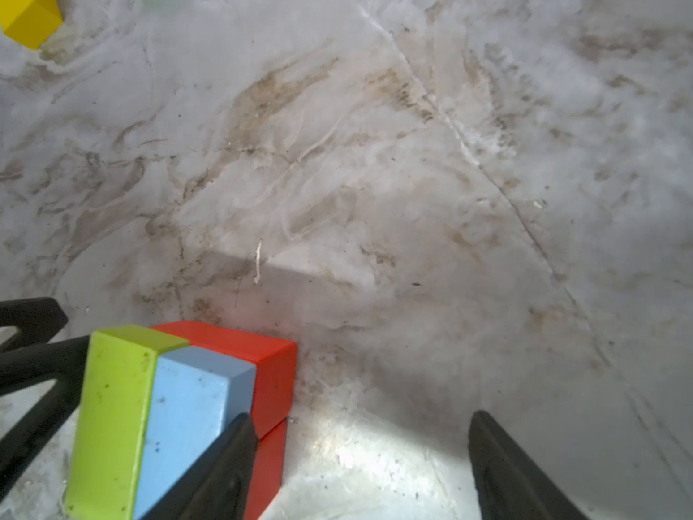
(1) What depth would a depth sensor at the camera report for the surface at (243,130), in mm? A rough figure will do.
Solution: ~151 mm
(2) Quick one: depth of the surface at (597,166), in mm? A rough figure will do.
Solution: ~103 mm
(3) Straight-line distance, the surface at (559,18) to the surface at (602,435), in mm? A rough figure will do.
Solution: ~142 mm
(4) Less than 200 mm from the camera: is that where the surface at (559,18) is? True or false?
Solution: True
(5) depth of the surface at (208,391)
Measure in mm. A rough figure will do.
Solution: ~95 mm
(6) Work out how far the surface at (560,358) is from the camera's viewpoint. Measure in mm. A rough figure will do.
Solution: ~103 mm
